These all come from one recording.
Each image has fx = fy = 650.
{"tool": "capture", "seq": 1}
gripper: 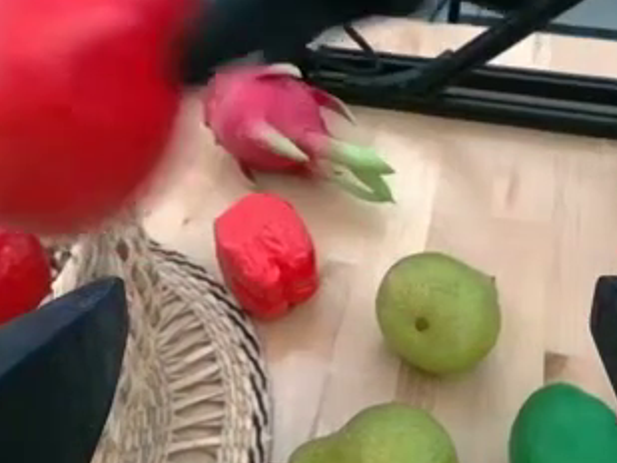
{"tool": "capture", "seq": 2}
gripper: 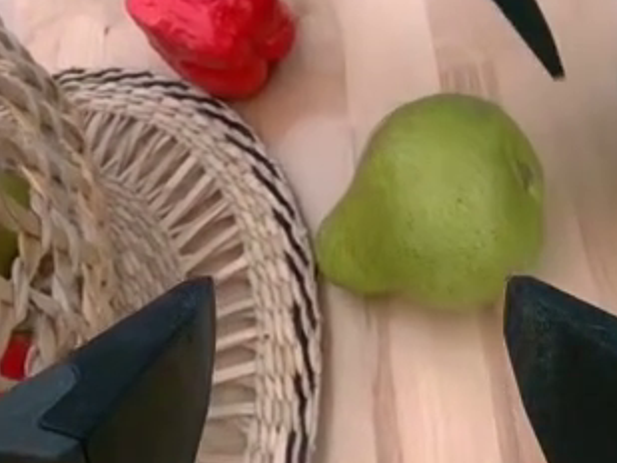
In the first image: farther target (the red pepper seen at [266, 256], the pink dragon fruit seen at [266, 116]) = the pink dragon fruit
